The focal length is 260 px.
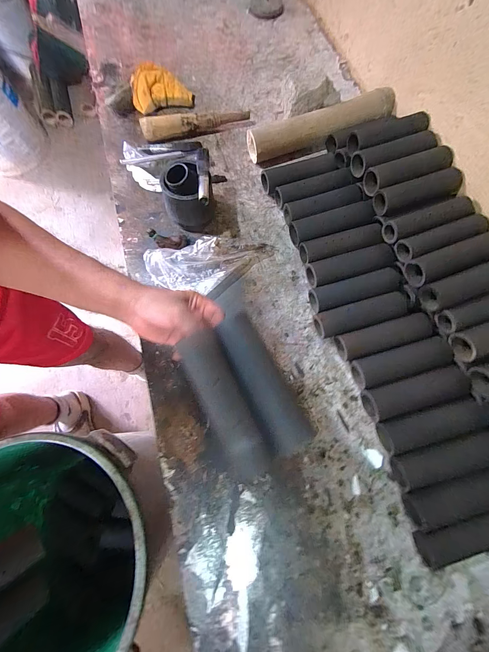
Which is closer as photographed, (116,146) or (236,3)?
(116,146)

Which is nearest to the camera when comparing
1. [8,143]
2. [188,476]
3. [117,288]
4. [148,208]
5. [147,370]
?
[117,288]

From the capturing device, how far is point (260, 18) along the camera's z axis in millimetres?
849

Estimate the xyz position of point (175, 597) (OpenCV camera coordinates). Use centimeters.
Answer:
(-21.2, 84.2, 84.3)

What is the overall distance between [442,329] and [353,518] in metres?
0.377

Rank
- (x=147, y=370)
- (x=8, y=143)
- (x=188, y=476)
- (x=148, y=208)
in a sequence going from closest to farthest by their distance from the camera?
(x=188, y=476), (x=147, y=370), (x=148, y=208), (x=8, y=143)

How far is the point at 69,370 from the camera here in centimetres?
106.9

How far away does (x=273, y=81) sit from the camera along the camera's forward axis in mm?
769

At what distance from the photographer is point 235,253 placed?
0.583 metres

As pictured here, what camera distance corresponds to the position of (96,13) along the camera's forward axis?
33.28 inches

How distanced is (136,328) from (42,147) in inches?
61.16

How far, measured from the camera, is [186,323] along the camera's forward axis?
33.0 cm

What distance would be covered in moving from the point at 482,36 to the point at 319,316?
0.580m

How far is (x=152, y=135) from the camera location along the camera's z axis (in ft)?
2.185

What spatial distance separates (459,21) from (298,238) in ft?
1.608

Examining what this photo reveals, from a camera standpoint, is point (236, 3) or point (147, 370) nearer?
point (147, 370)

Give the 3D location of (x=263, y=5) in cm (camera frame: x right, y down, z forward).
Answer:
(6.5, -106.0, 85.0)

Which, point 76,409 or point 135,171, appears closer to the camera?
point 135,171

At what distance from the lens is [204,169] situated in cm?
53.5

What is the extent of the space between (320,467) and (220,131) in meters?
0.833

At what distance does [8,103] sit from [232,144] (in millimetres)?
1086

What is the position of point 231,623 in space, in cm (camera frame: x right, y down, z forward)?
(-1.9, 45.9, 41.8)

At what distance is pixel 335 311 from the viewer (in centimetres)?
52.0
